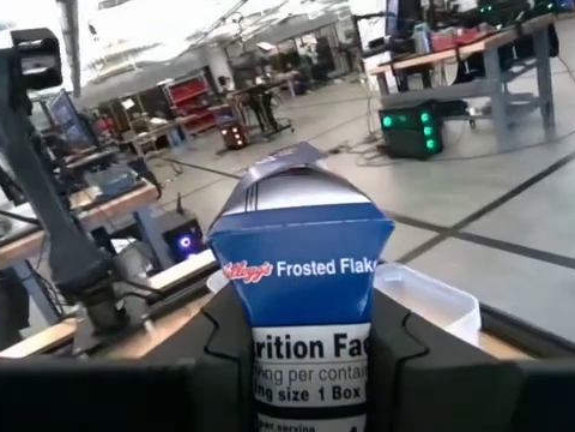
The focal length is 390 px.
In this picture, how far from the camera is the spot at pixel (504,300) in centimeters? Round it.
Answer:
165 centimeters
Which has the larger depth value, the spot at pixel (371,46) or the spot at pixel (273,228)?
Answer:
the spot at pixel (371,46)
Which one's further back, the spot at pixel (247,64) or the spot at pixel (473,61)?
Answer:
the spot at pixel (247,64)
